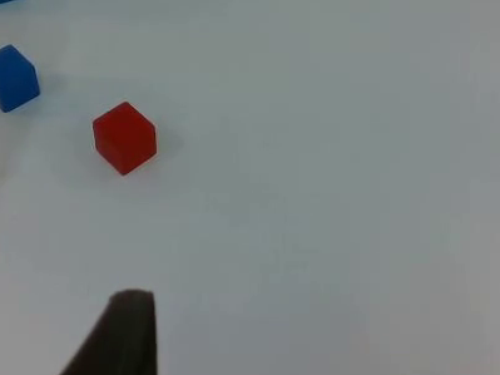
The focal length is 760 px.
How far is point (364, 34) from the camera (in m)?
0.565
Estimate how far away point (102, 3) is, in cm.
59.8
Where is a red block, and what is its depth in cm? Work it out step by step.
Pixel: (123, 131)
Edges: (108, 111), (142, 163)
Span in pixels = √((142 − 108)² + (163 − 111)²) = 62 px
Real span ≈ 4.0 cm
Depth = focal length × real span ÷ span in pixels = 760 × 4.0 ÷ 62 = 49.0 cm
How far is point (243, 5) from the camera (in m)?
0.591
